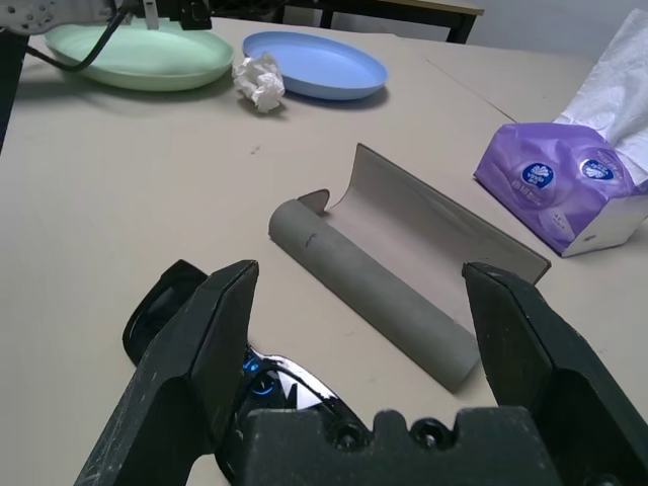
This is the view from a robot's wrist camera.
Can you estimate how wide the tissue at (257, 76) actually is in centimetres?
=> 4.7 cm.
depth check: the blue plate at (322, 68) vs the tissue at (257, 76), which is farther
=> The blue plate.
